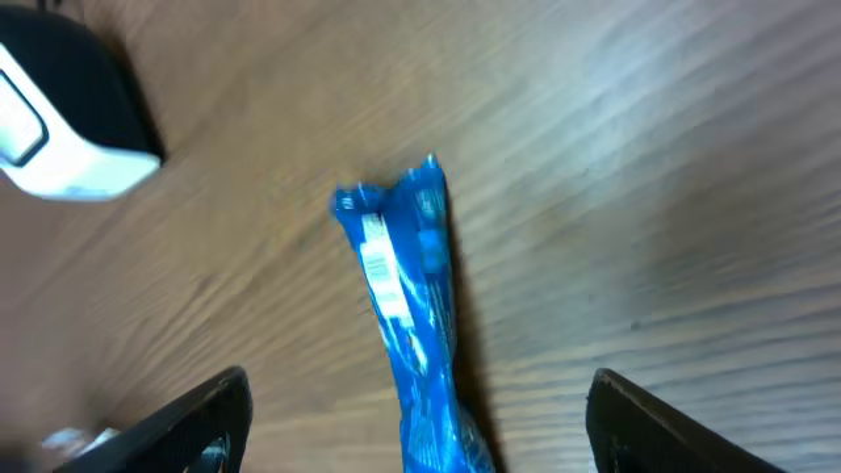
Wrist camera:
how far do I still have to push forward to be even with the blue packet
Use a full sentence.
Projected onto the approach axis, the distance from the fingertips to the blue packet comes to 12cm.

